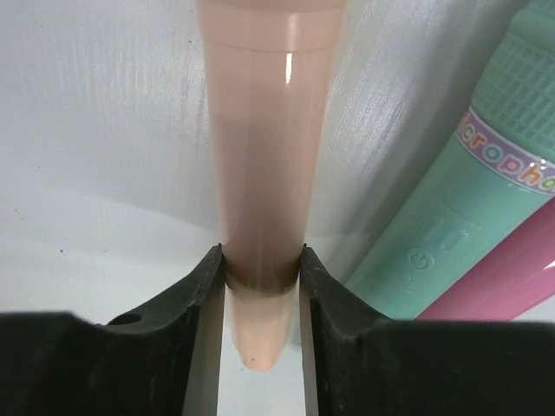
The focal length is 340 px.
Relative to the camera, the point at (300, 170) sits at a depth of 103 mm.
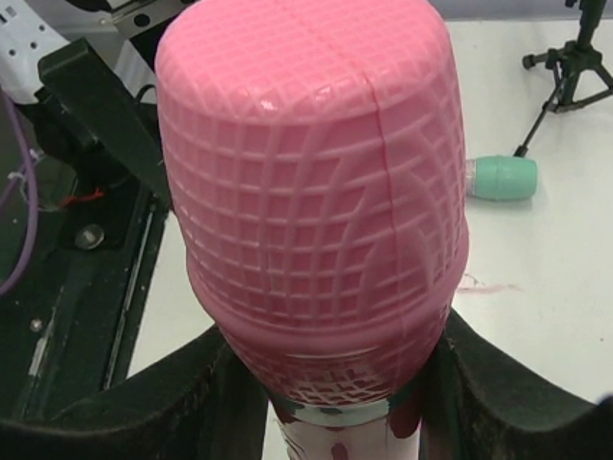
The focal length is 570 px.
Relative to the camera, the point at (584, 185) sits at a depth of 566 mm.
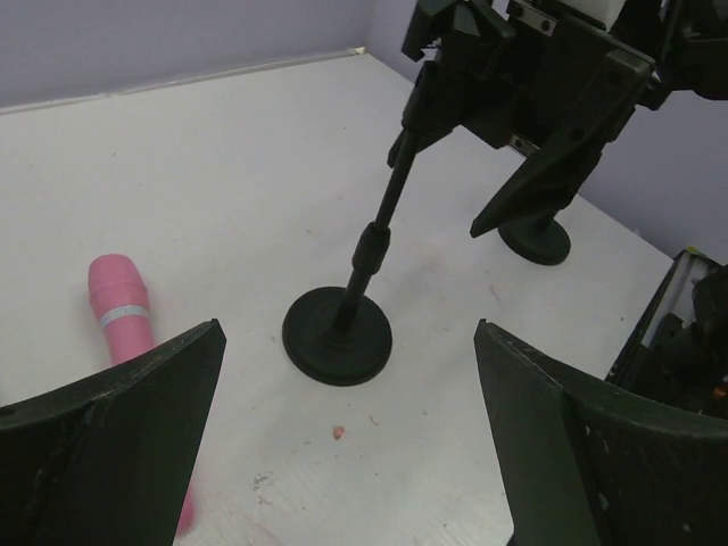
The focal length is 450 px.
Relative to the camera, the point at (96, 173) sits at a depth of 505 mm.
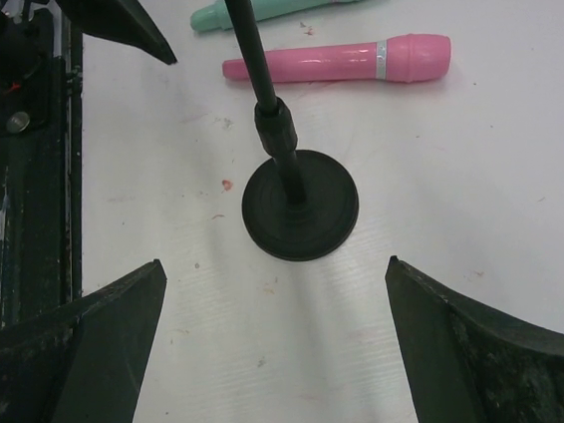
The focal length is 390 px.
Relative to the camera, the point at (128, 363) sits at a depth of 115 mm.
